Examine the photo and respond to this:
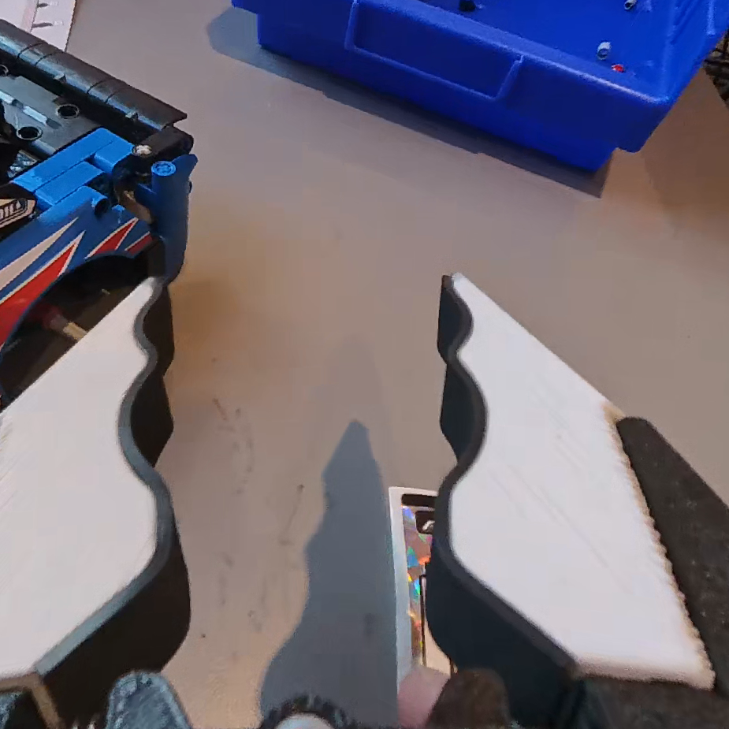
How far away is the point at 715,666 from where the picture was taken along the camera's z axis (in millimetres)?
66

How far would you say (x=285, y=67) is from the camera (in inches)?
12.68

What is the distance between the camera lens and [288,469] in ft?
0.636

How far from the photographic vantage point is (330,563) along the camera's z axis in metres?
0.180

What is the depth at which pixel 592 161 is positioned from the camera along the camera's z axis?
1.028ft

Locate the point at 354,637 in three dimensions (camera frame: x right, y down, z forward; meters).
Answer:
(-0.004, 0.072, 0.170)

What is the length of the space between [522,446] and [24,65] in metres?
0.218

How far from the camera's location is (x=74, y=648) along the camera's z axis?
0.061 metres

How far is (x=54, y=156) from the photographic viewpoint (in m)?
0.182

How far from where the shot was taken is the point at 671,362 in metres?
0.255

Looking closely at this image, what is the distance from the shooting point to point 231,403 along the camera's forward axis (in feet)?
0.664

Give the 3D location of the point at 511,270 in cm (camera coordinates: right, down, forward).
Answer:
(5.8, -4.0, 26.7)

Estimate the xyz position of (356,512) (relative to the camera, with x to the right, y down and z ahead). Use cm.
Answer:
(-0.4, 4.4, 19.1)
